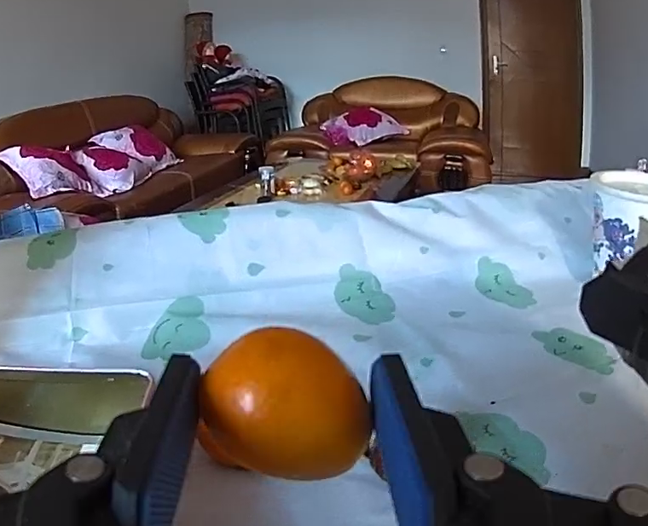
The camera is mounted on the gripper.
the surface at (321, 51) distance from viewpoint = 14 feet.
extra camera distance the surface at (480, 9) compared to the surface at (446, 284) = 11 feet.
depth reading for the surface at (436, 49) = 13 feet.
